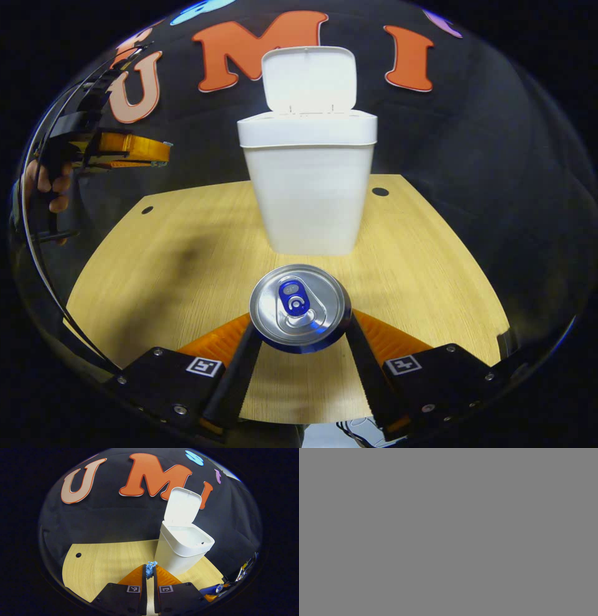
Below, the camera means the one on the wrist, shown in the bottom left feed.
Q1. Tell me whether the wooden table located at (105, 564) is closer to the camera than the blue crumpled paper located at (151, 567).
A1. no

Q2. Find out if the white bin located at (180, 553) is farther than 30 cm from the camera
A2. no

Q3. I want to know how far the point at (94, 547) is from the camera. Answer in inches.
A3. 16.3 in

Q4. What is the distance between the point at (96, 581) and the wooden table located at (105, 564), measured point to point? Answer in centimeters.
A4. 12.9 cm

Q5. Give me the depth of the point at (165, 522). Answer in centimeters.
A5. 30.9 cm

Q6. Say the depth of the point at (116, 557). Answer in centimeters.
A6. 40.3 cm

